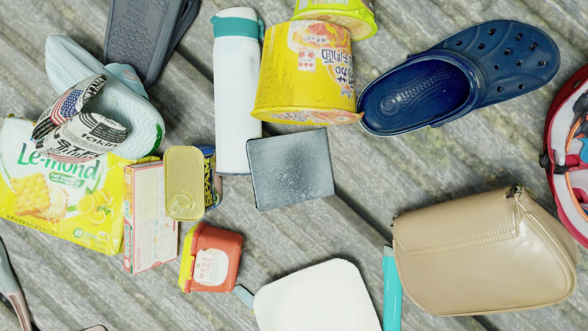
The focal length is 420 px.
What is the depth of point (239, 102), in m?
0.545
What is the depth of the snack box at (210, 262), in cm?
61.0
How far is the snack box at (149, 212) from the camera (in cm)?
60.5
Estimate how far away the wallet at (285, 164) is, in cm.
57.8
